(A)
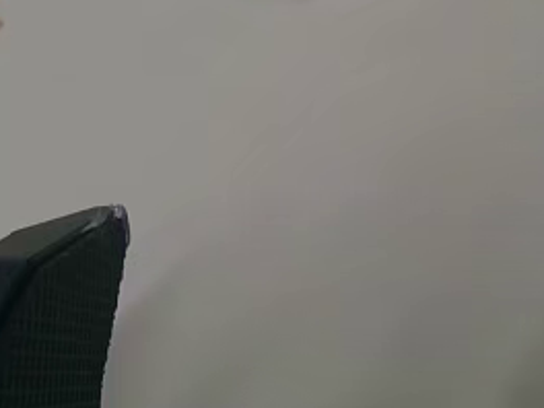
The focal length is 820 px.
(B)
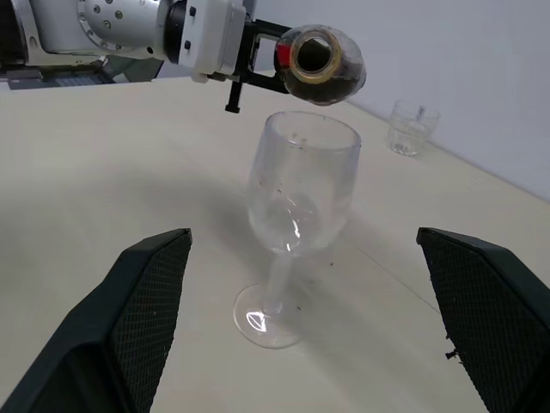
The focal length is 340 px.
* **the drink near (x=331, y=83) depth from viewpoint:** 8.7 inches
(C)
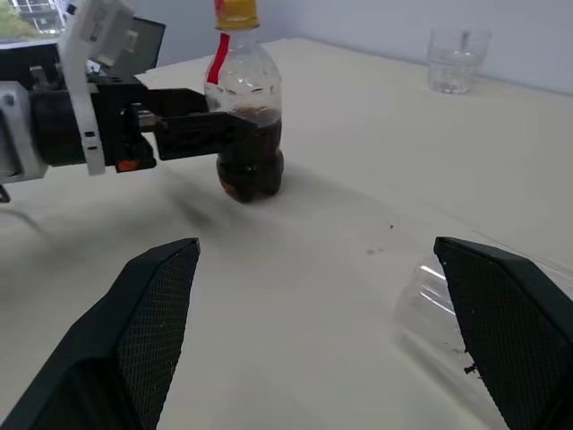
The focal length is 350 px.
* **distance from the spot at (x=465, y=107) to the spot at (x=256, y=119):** 13.8 inches
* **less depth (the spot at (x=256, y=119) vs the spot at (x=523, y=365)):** The spot at (x=523, y=365)
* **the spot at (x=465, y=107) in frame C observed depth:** 18.9 inches
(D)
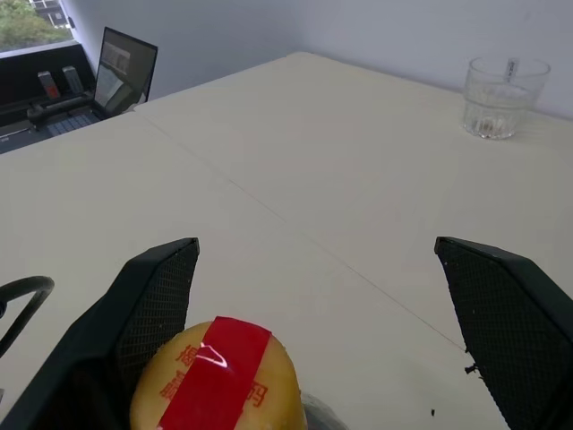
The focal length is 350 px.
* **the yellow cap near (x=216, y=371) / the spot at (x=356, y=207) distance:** 11.7 inches
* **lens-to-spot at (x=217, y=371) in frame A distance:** 5.3 inches
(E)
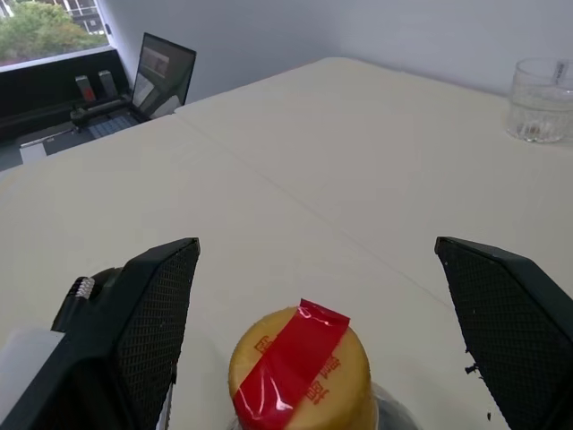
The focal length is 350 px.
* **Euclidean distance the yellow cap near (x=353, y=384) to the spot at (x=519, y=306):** 1.8 inches
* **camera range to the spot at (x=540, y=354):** 2.5 inches
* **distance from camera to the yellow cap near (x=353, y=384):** 3.7 inches
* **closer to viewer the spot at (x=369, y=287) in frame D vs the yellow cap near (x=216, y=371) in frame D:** The yellow cap near (x=216, y=371) in frame D
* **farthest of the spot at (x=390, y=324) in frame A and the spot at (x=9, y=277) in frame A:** The spot at (x=390, y=324) in frame A
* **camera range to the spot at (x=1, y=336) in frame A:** 2.8 inches
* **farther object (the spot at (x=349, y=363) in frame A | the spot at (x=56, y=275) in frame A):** The spot at (x=349, y=363) in frame A
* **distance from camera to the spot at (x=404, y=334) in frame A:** 5.6 inches
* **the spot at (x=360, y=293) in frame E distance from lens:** 10.8 inches
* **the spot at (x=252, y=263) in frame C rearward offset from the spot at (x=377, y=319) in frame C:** 1.6 inches
